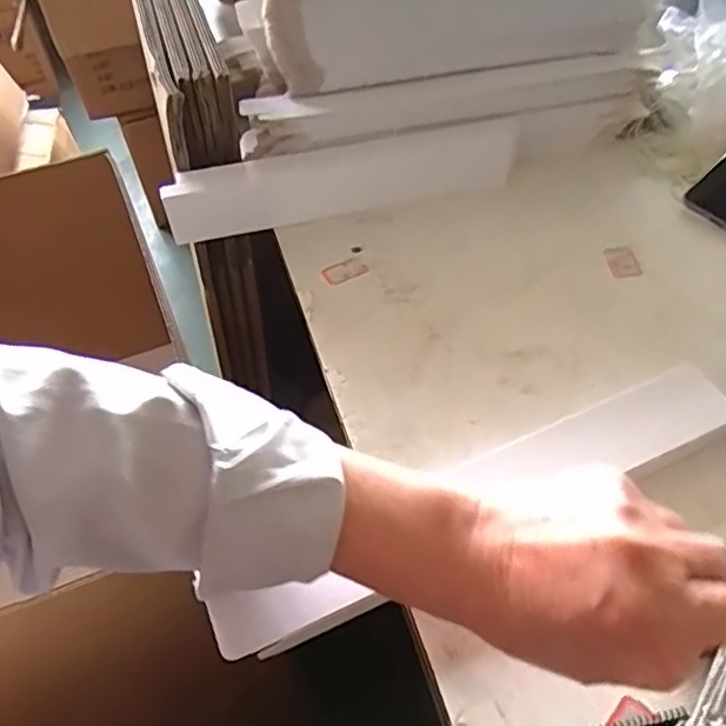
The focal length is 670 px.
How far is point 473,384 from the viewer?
47.6 cm

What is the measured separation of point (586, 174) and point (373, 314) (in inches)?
10.30

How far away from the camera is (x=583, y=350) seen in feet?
1.617

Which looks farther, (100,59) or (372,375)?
(100,59)

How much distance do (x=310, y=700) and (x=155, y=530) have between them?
0.635 m

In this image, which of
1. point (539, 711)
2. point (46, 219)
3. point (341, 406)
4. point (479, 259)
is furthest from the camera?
point (46, 219)

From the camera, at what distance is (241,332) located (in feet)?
2.451

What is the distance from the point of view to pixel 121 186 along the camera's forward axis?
846mm

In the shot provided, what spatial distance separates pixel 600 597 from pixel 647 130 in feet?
1.808

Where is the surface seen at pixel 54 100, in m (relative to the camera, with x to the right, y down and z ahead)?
(-0.948, -0.807, 2.064)

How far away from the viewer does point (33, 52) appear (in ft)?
6.024

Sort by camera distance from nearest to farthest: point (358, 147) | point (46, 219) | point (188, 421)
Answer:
1. point (188, 421)
2. point (358, 147)
3. point (46, 219)

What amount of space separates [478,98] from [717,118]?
227 mm

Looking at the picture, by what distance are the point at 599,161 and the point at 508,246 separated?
0.166 metres

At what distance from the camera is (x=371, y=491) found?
0.980 ft

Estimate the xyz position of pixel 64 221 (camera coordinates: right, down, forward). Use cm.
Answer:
(-42.9, -20.3, 96.7)

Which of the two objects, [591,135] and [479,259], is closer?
[479,259]

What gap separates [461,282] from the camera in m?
0.535

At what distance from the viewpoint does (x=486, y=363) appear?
1.592 ft

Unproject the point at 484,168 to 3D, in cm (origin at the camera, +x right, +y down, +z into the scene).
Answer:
(11.1, -17.7, 61.3)

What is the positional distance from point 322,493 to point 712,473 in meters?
0.259

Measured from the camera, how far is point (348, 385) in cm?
48.5

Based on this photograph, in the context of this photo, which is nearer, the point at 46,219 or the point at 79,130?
the point at 46,219
